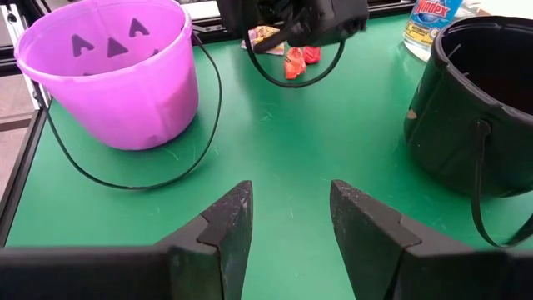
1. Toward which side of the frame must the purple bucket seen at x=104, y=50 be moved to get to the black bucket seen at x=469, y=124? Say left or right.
Right
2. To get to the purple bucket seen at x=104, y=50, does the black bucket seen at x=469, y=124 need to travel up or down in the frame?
Up
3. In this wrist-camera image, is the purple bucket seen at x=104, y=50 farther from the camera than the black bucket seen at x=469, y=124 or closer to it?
Farther
